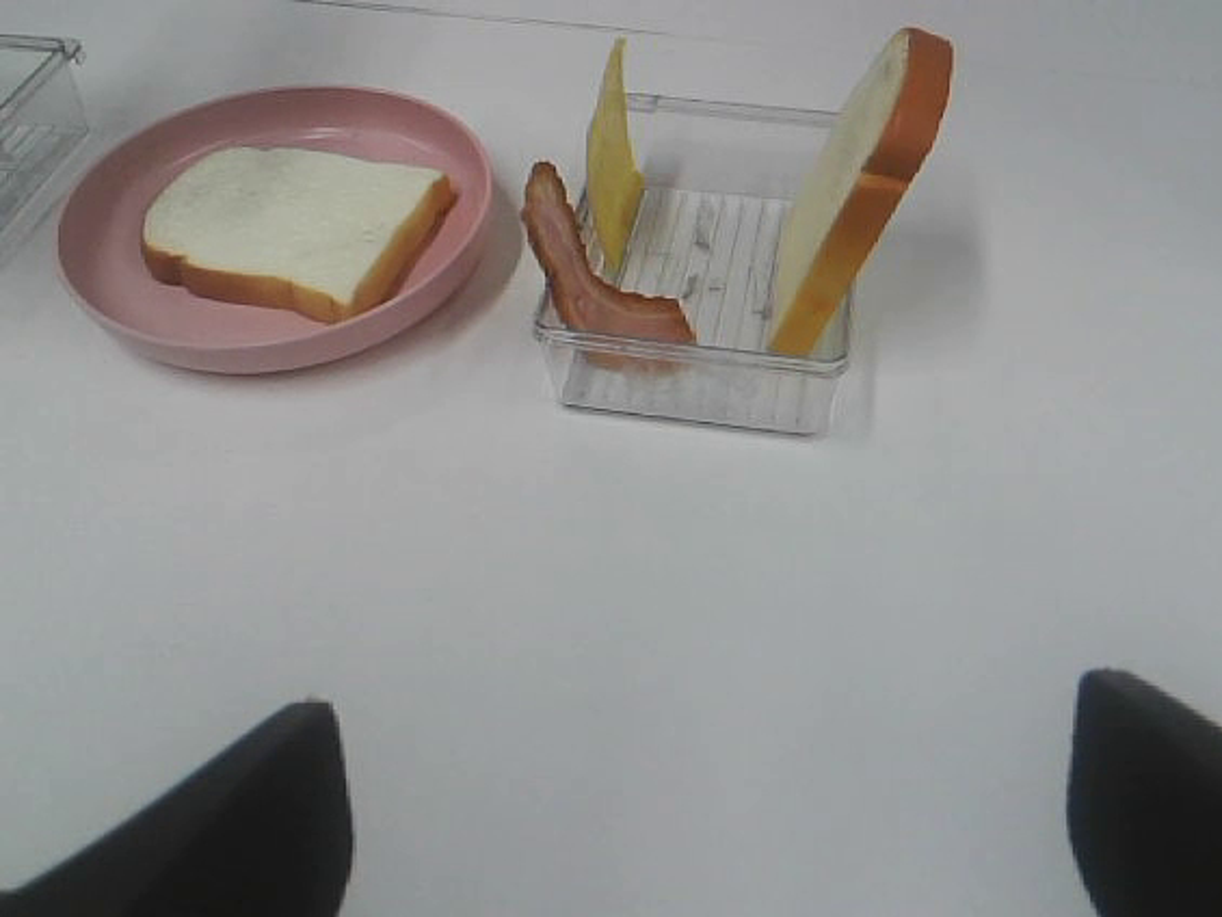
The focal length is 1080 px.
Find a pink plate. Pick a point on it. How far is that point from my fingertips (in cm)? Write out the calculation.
Where the fingertips would meet: at (693, 760), depth ≈ 12.0 cm
Pink plate: at (184, 329), depth ≈ 50.3 cm
Ahead = object depth - fingertip depth = 50.3 - 12.0 = 38.3 cm
Right of the fingertips ≈ -23.4 cm
Down from the fingertips ≈ -10.0 cm
Total distance = √(ahead² + right² + down²) = √(38.3² + (-23.4)² + (-10.0)²) = 46.0 cm
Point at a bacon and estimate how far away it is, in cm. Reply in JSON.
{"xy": [589, 303], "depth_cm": 46.5}
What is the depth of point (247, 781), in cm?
9.7
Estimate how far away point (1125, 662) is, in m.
0.402
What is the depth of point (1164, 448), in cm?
47.2
